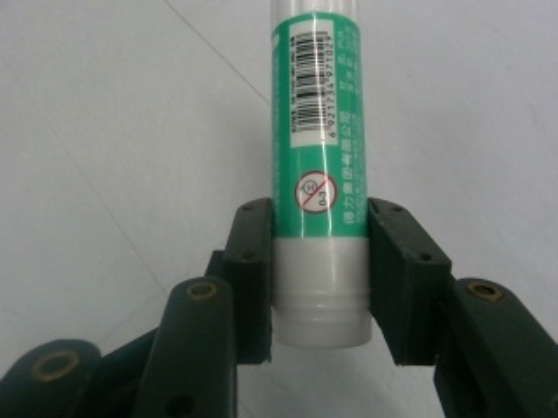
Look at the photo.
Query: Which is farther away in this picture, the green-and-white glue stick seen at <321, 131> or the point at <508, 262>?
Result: the point at <508, 262>
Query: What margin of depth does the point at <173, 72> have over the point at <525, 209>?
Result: 1.7 inches
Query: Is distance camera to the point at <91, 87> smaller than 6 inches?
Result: no
